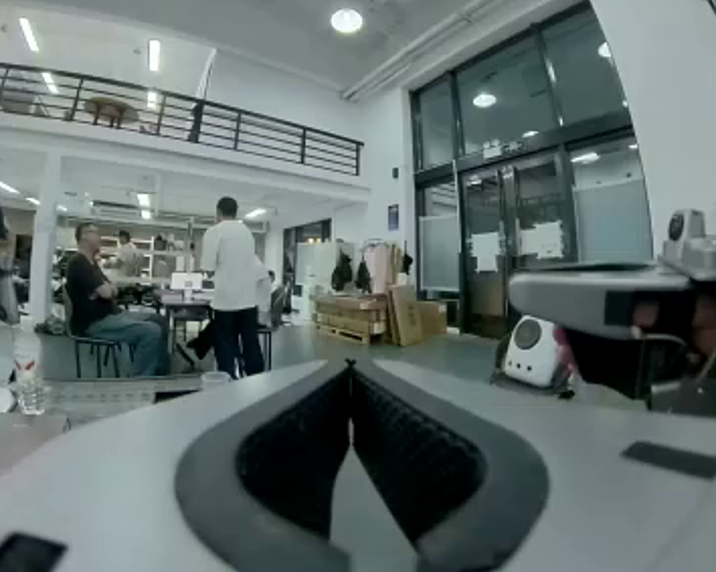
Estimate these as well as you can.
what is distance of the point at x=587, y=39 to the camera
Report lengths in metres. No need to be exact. It's 2.6 metres away.
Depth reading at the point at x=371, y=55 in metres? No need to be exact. The depth is 5.3 metres.
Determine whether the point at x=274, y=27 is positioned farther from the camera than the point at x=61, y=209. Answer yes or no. yes
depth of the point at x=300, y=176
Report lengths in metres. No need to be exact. Roughly 4.9 metres from the viewpoint.
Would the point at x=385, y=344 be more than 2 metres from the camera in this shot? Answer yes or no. yes
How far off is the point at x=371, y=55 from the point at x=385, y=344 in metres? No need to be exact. About 5.7 metres.
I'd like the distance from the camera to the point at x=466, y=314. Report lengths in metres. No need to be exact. It's roughly 4.6 metres from the lens.
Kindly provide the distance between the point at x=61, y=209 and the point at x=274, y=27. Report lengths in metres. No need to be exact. I get 4.7 metres.
